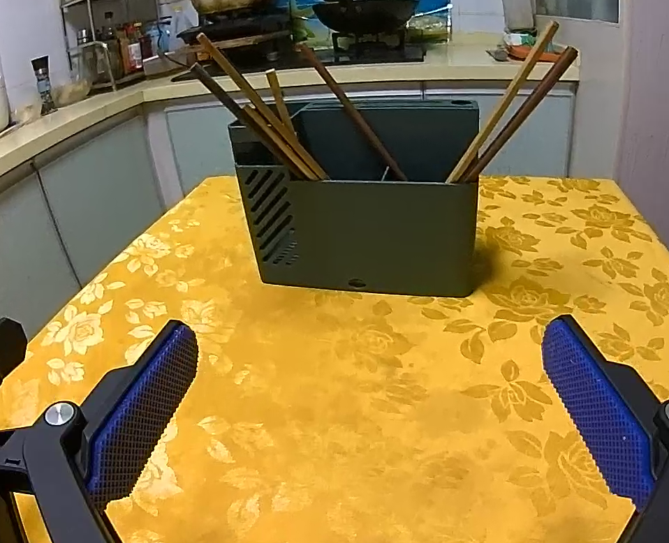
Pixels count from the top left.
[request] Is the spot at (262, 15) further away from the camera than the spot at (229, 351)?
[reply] Yes
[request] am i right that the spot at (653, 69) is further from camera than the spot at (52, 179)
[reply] No
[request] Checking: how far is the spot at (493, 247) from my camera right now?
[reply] Around 17.2 inches.
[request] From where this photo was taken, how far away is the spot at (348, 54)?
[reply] Somewhere near 44.0 inches.
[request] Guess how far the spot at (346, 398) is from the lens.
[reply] Maybe 11.9 inches.
